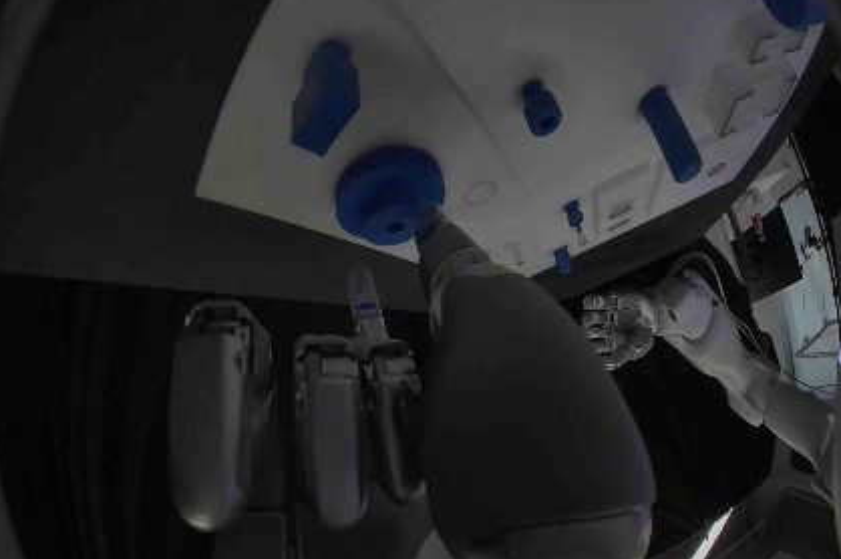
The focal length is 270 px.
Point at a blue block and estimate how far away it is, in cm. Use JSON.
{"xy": [324, 95], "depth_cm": 6.5}
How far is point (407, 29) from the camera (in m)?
0.072
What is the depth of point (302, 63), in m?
0.074
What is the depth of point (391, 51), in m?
0.081
